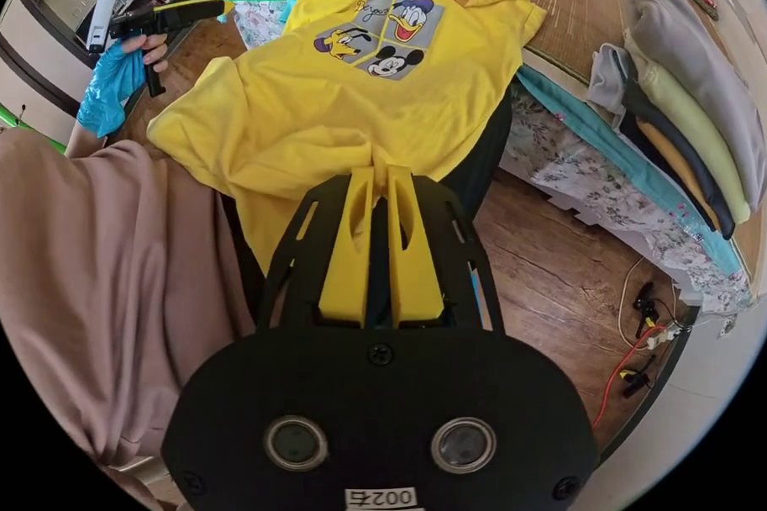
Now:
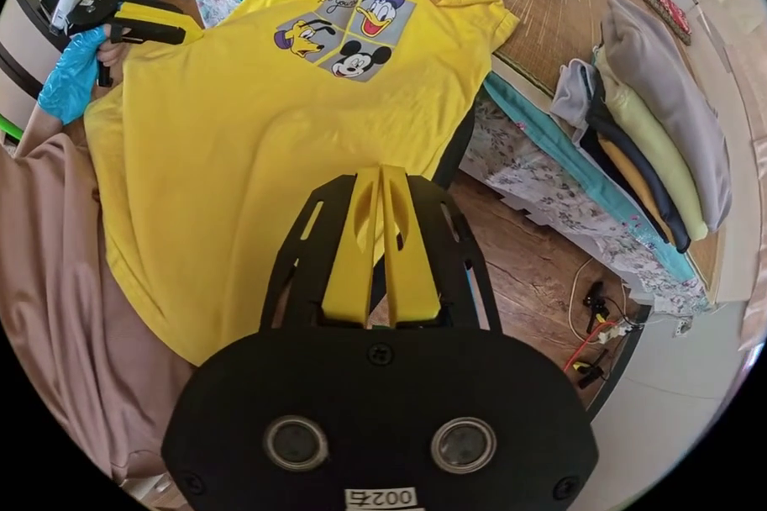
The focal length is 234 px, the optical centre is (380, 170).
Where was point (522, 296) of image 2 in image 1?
[571, 300]
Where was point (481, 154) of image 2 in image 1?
[525, 151]
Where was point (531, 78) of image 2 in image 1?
[565, 68]
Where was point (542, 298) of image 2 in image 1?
[592, 303]
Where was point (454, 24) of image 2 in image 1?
[483, 23]
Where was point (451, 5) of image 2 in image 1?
[478, 5]
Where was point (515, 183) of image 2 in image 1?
[560, 179]
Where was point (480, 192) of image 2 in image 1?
[527, 192]
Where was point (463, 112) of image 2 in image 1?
[494, 103]
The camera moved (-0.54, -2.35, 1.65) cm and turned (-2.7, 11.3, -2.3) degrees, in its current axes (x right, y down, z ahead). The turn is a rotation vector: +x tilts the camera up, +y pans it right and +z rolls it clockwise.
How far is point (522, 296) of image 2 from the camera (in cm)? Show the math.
Match in image 1: (571, 300)
Lens distortion: too large to triangulate
Depth by eye ≈ 90.7 cm
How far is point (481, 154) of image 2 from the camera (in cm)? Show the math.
Match in image 1: (525, 151)
Lens distortion: too large to triangulate
Depth by eye ≈ 66.1 cm
